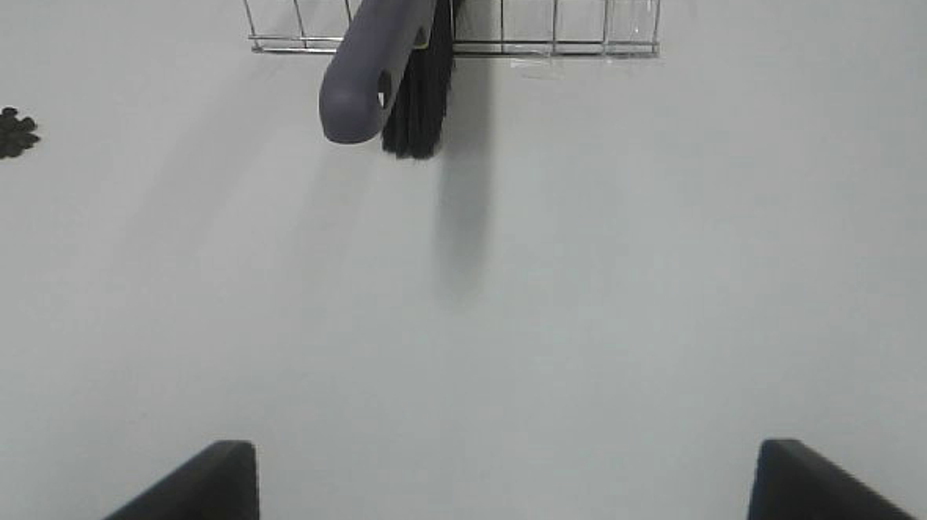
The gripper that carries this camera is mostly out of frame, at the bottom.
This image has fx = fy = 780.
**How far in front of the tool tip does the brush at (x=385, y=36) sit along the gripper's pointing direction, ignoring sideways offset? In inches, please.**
11.3 inches

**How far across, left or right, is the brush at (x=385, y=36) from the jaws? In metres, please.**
0.049 metres left

